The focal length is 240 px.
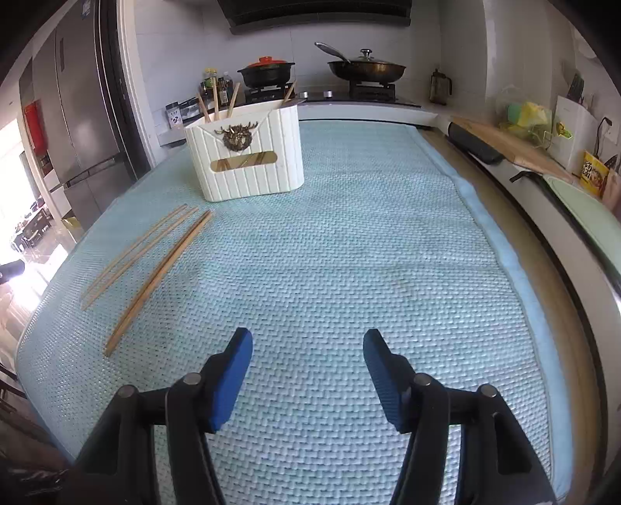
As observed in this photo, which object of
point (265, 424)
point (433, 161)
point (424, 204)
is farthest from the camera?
point (433, 161)

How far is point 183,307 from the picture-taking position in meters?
0.21

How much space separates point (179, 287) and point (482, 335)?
0.967 feet

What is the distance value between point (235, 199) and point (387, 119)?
0.58m

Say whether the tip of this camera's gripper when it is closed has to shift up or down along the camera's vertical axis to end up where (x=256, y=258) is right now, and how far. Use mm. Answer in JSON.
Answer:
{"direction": "up", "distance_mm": 47}

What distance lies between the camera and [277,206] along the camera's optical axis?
1.044ft

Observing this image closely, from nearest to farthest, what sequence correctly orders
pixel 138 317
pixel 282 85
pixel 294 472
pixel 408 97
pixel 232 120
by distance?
1. pixel 294 472
2. pixel 138 317
3. pixel 232 120
4. pixel 282 85
5. pixel 408 97

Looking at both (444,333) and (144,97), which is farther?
(144,97)

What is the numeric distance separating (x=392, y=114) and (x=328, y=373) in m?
0.76

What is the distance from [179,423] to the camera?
51 mm

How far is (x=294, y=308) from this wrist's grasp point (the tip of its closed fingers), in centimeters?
7.3

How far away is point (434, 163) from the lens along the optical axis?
1.320ft

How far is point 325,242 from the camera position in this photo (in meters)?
0.26

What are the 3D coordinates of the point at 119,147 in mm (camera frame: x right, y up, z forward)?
(-801, 522, 682)

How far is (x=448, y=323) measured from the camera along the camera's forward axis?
0.17 metres

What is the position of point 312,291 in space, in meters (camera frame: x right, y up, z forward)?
(0.005, -0.020, 0.212)

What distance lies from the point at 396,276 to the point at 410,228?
0.08 metres

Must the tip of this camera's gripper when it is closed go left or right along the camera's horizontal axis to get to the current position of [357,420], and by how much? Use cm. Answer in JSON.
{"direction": "right", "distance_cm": 3.2}

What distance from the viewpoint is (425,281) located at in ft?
0.67

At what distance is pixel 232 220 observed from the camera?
291 millimetres

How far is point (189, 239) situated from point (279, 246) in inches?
4.76

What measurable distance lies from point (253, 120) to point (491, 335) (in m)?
0.35

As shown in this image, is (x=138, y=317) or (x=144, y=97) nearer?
(x=138, y=317)

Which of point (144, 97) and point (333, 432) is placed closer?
point (333, 432)

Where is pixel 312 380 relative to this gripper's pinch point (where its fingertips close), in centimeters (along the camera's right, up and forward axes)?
(0.3, -4.3, 2.7)

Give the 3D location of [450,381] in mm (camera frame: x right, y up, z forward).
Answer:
(107, -84, 140)

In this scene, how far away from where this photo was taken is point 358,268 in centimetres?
22.7
